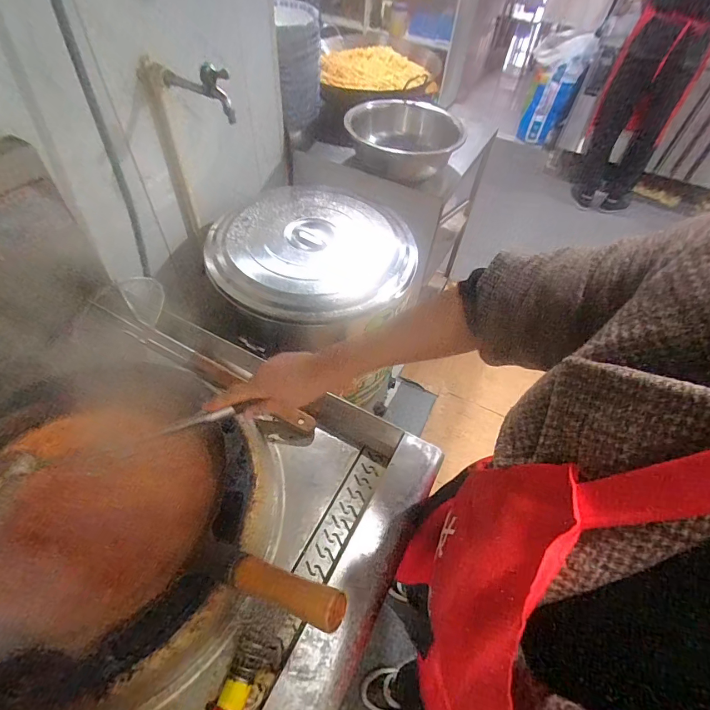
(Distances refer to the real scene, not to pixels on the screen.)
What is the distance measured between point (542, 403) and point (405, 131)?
137.5cm

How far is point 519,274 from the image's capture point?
0.370 m

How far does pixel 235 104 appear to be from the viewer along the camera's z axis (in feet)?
3.533

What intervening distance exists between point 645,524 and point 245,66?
1.300 m

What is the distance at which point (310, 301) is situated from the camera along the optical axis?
2.909 feet

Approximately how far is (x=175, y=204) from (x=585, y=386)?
108.3cm

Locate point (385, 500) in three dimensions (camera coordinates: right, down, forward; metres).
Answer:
(0.049, 0.232, 0.640)

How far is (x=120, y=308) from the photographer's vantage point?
0.750 m

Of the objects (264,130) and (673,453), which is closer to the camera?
(673,453)

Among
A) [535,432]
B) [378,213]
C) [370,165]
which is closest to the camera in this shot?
[535,432]

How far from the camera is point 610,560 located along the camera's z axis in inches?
8.04

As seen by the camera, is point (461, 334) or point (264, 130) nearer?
point (461, 334)

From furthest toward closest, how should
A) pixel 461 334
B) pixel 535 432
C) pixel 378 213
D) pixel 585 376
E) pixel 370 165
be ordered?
pixel 370 165
pixel 378 213
pixel 461 334
pixel 535 432
pixel 585 376

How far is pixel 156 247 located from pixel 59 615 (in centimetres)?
82.6

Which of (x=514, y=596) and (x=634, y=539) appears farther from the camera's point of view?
(x=514, y=596)

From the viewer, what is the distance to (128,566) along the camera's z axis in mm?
506

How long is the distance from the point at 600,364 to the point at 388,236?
958mm

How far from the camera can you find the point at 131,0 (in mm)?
722

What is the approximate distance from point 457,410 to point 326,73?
1.408 m

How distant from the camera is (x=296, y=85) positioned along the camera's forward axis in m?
1.225

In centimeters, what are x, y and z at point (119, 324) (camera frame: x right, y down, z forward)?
(-43.3, -5.6, 73.7)

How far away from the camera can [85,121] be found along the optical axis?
2.379 feet

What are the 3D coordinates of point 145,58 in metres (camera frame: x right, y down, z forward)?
(-0.415, -0.588, 0.794)
